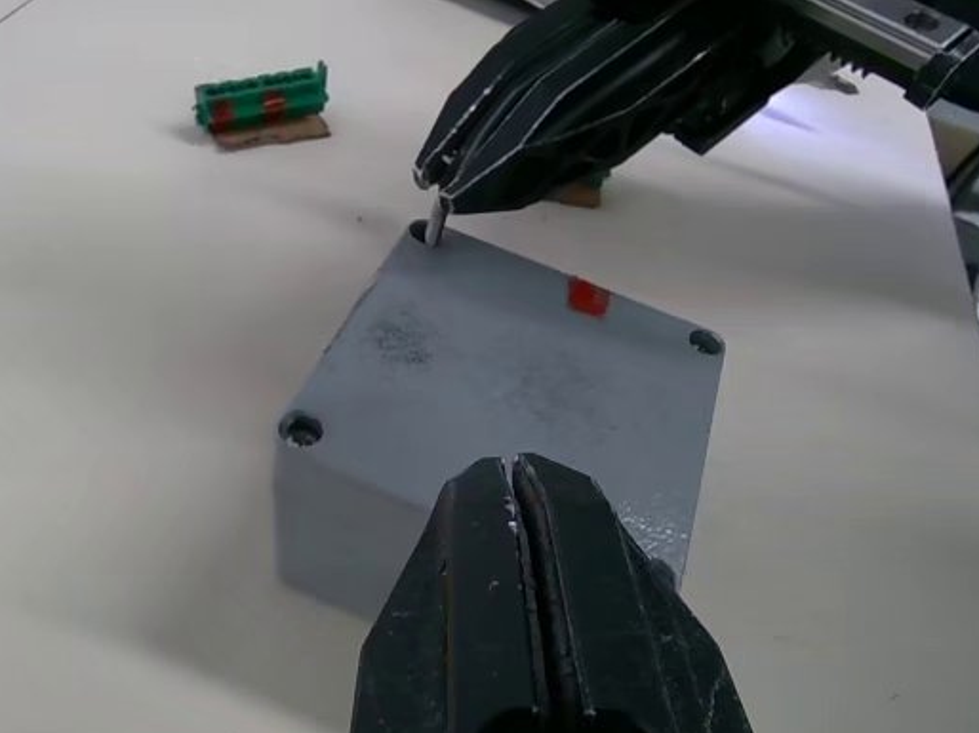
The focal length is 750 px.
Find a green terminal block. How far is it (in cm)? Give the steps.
Pixel: (296, 94)
Edge pixels: (197, 112), (324, 87)
Span in pixels = √((324 − 197)² + (112 − 87)²) = 129 px
Actual span ≈ 4.4 cm
Depth = focal length × actual span / span in pixels = 750 × 4.4 / 129 = 25.6 cm
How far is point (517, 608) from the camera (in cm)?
6.4
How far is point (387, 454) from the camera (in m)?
0.136
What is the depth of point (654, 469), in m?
0.139
